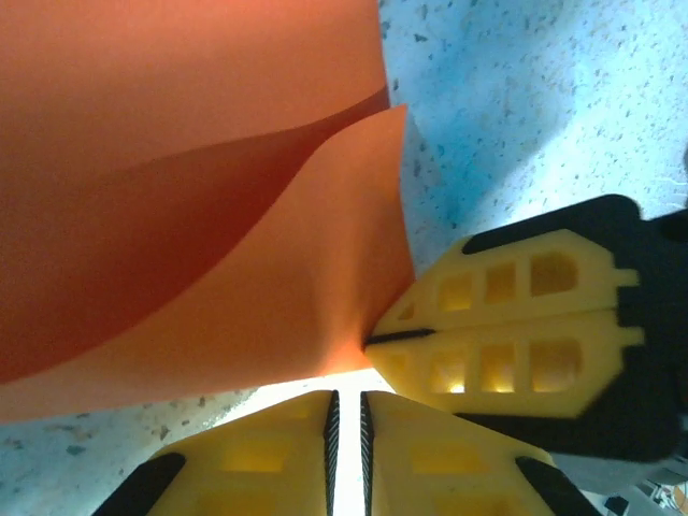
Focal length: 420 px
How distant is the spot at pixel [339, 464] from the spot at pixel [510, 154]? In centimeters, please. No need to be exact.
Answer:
11 centimeters.
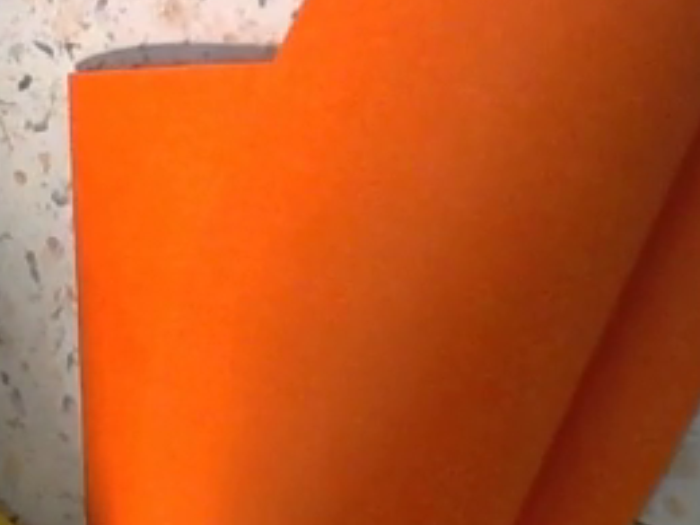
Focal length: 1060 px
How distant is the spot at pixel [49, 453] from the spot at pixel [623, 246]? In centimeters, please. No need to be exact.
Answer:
8 centimeters.
